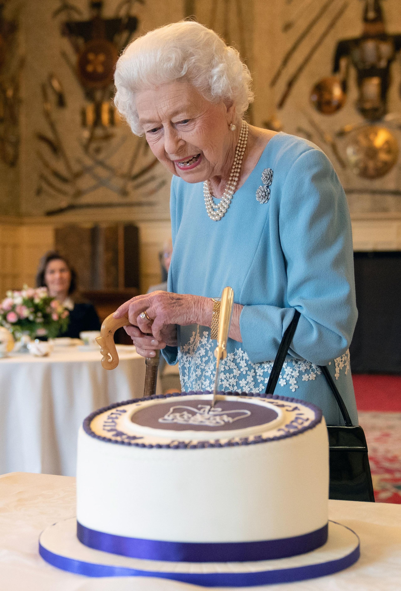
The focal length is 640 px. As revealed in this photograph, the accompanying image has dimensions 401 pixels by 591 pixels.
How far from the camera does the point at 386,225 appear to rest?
29.9ft

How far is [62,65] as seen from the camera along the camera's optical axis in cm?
1019

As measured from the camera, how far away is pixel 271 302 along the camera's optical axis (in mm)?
1354

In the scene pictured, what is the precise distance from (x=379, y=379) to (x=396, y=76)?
14.1 ft

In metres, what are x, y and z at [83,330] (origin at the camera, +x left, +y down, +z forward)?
(1.00, 0.30, 5.48)

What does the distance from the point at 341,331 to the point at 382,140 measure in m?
8.50

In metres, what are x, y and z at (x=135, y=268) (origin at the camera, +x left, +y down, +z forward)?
(1.00, -0.41, 9.78)

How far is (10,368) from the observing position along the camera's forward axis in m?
3.53

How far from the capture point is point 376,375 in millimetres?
8578

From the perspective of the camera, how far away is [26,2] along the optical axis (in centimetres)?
1034

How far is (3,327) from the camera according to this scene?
404 cm

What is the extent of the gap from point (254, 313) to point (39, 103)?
985 cm

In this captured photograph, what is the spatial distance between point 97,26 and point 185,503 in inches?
413

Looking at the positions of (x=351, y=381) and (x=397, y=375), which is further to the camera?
(x=397, y=375)

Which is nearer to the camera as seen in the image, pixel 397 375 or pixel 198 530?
pixel 198 530

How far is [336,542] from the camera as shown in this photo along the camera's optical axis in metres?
0.82

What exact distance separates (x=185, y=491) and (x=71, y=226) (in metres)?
9.55

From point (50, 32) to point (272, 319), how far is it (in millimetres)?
10276

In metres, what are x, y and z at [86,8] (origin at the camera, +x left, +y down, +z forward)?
(1.81, -4.55, 10.15)

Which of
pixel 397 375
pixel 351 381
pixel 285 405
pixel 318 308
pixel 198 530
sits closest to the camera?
pixel 198 530

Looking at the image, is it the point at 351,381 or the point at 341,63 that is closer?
the point at 351,381

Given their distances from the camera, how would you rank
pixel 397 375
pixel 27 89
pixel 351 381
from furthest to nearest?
pixel 27 89, pixel 397 375, pixel 351 381

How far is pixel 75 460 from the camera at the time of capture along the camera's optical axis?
3533 mm
